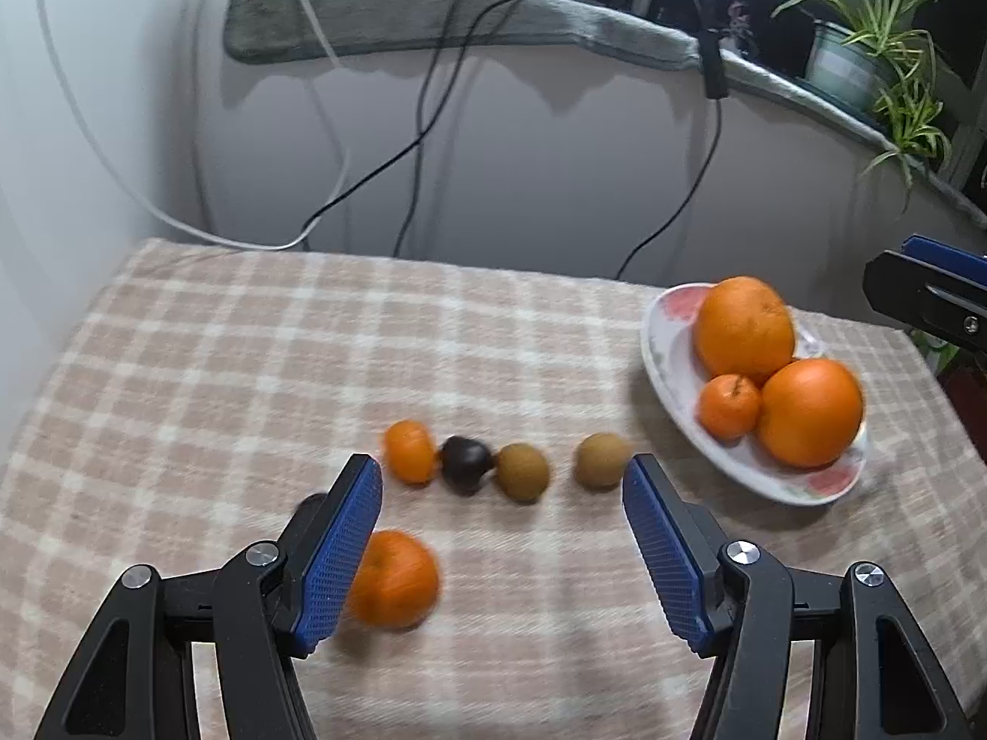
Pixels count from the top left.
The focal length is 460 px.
If the potted spider plant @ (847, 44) were nudged slightly leftward in the image, would it get farther sideways from the dark round fruit @ (467, 461)?
=> No
For an observer opposite the camera and looking at it, does the potted spider plant appear to the right of the dark round fruit @ (467, 461)?
=> No
If this photo were converted to a disparity image with closer points shown lighter, which would be darker, the dark round fruit @ (467, 461) or the potted spider plant?
=> The potted spider plant
Would the dark round fruit @ (467, 461) take up more of the picture if it were relocated to the potted spider plant's position?
=> No
In a horizontally flipped, selfie-style version of this photo, is the plate @ (663, 373) on the left or right?
=> Left
